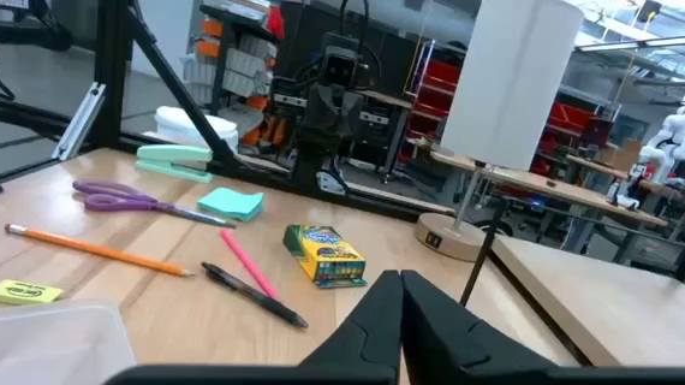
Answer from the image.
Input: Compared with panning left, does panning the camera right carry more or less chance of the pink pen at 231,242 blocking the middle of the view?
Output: less
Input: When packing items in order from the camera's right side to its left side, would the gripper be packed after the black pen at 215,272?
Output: no
